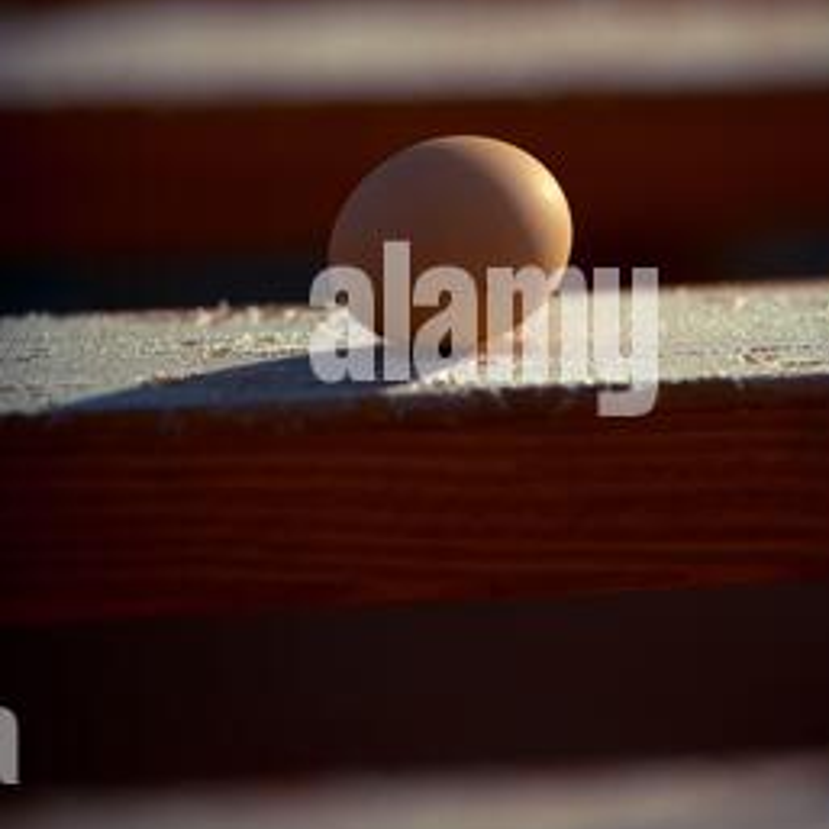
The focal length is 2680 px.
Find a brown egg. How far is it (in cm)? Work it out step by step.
Location: (456, 220)
Edge pixels: (330, 240), (569, 211)
Size in pixels = √((569 − 330)² + (240 − 211)²) = 241 px
True size ≈ 5.4 cm
Depth = focal length × true size / size in pixels = 2680 × 5.4 / 241 = 60.0 cm
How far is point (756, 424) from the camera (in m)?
0.526
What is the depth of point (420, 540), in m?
0.520
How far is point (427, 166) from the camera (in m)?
0.608
